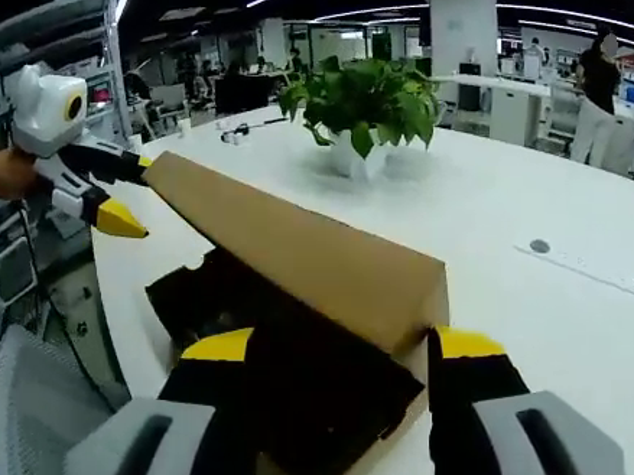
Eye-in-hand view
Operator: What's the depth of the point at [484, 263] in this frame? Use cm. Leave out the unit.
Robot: 42.3
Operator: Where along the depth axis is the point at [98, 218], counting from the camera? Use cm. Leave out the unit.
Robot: 20.2
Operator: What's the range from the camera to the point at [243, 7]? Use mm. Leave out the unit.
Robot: 5030
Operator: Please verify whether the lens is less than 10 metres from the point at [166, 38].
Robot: Yes.
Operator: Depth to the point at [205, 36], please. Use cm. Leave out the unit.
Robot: 524.9
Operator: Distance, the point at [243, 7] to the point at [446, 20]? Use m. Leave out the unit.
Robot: 4.246
